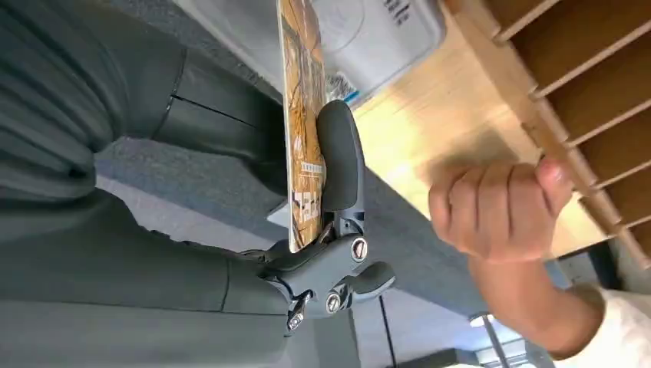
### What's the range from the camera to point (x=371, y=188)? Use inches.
~61.1in

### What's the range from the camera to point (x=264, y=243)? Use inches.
~70.5in

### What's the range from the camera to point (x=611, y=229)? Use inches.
~6.3in

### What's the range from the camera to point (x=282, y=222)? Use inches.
~64.0in

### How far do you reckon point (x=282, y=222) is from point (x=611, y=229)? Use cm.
~151.5cm

